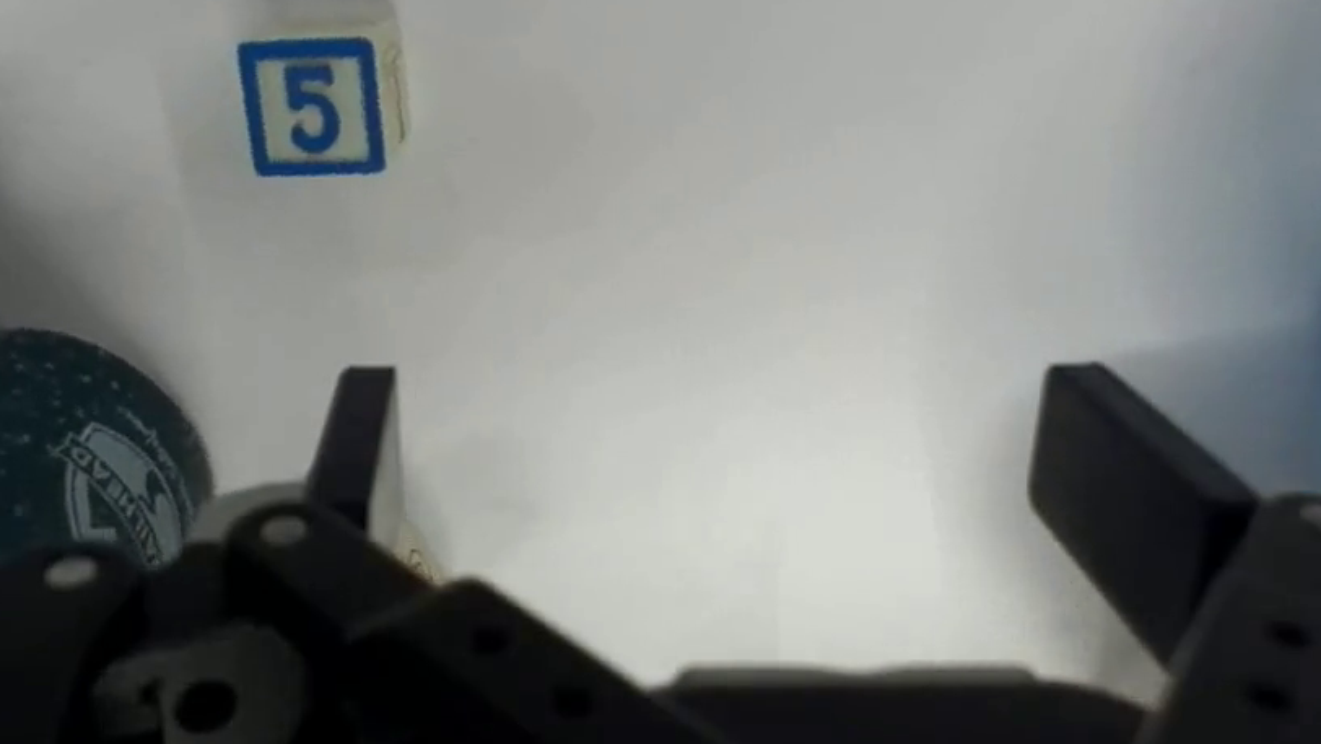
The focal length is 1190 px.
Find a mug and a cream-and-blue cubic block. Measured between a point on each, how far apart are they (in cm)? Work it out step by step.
Mug: at (12, 440), depth ≈ 26.7 cm
Cream-and-blue cubic block: at (322, 85), depth ≈ 25.1 cm
Gap across the image ≈ 10.5 cm
Depth gap = 26.7 − 25.1 = 1.6 cm
Straight-line distance = √(gap across the image² + depth gap²) = √(10.5² + 1.6²) = 10.6 cm
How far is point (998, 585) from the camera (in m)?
0.31
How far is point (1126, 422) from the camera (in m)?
0.14
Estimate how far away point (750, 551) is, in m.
0.32
